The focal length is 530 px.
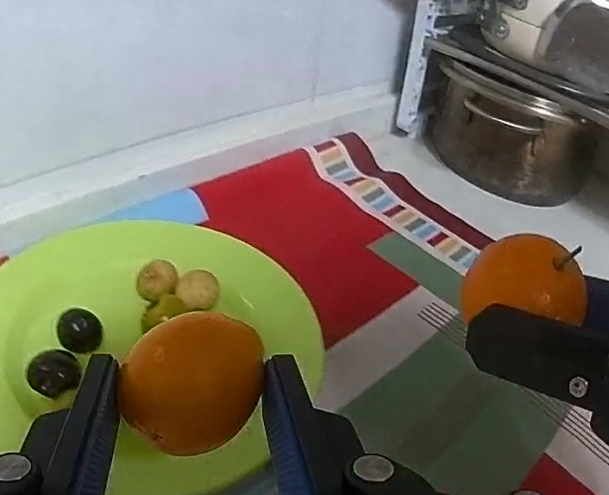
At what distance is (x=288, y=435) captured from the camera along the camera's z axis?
9.2 cm

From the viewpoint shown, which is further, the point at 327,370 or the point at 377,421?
the point at 327,370

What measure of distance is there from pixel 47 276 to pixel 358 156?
12.49 inches

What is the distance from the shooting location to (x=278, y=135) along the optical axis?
471 mm

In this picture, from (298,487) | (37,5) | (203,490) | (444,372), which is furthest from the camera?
(444,372)

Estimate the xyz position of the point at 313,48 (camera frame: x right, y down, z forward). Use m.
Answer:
(0.014, -0.182, 0.468)

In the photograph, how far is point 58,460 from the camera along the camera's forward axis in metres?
0.076

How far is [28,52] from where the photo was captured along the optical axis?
0.930ft

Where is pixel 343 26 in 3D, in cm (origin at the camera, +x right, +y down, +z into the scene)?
(4.5, -21.1, 48.2)

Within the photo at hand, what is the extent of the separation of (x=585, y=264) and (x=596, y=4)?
237mm

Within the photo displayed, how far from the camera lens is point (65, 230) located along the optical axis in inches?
13.97

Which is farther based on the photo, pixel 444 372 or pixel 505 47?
pixel 505 47

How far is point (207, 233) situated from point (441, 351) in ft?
0.599

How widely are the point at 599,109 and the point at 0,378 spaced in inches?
20.27

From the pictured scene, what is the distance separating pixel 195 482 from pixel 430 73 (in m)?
0.479

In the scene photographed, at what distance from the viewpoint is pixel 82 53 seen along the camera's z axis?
12.30 inches

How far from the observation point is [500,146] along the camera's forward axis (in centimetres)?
49.4

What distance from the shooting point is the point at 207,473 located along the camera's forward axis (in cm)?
23.3

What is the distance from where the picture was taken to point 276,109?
47.6 centimetres

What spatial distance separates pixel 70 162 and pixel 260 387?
0.295 metres

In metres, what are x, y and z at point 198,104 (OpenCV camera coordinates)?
(-0.082, -0.115, 0.408)

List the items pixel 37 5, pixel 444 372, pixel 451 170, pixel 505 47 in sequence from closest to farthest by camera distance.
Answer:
1. pixel 37 5
2. pixel 444 372
3. pixel 505 47
4. pixel 451 170
